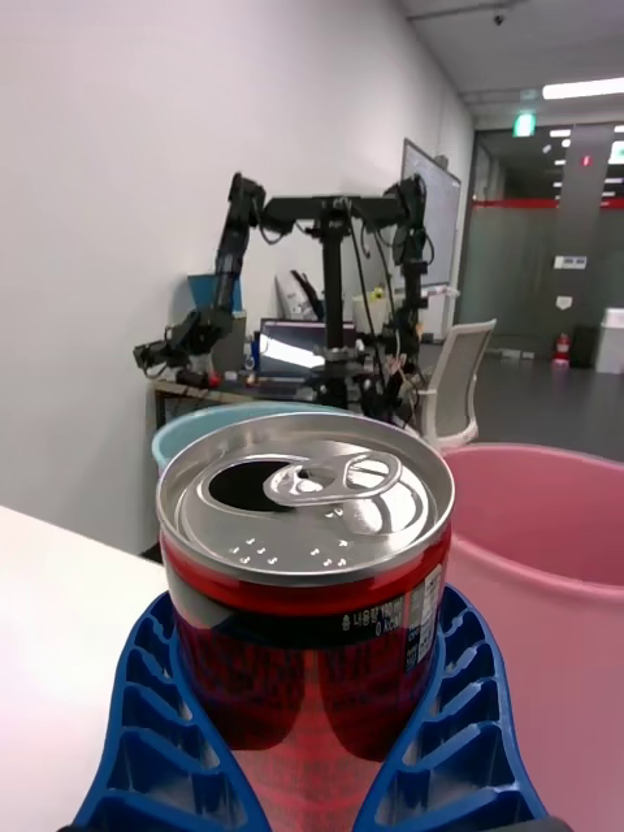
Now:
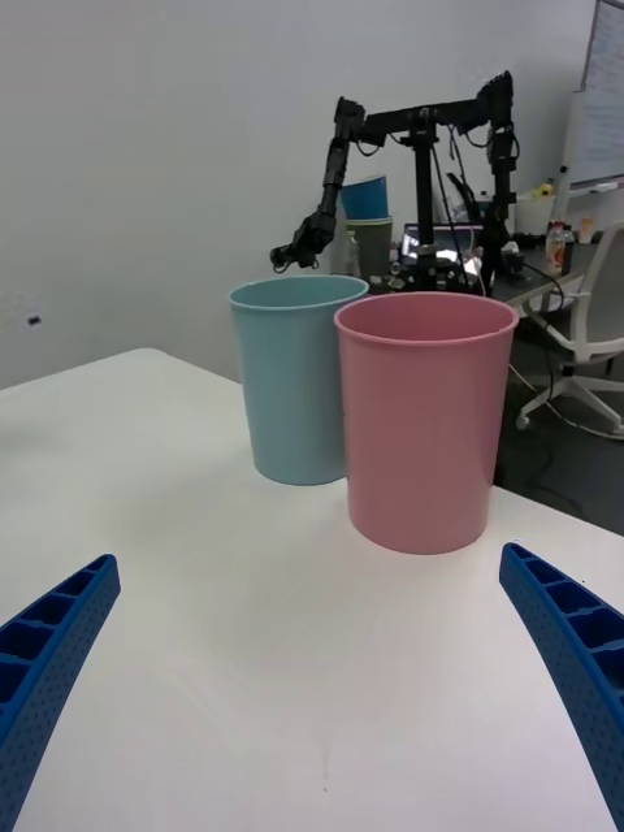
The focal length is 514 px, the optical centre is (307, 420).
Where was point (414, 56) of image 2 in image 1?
[258, 158]
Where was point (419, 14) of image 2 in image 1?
[262, 122]
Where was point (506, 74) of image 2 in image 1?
[415, 178]
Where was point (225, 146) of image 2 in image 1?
[57, 217]
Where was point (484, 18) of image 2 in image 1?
[316, 138]
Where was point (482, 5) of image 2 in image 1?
[315, 127]
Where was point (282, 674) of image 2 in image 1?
out of view
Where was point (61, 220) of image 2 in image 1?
out of view
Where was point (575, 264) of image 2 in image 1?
[421, 364]
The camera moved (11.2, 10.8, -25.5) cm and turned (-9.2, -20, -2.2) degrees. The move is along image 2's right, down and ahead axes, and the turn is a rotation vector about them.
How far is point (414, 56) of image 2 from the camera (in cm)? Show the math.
In image 1: (258, 158)
Lens distortion: too large to triangulate
Depth ~ 221.7 cm
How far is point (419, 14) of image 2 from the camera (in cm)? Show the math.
In image 1: (262, 122)
Lens distortion: too large to triangulate
Depth ~ 216.5 cm
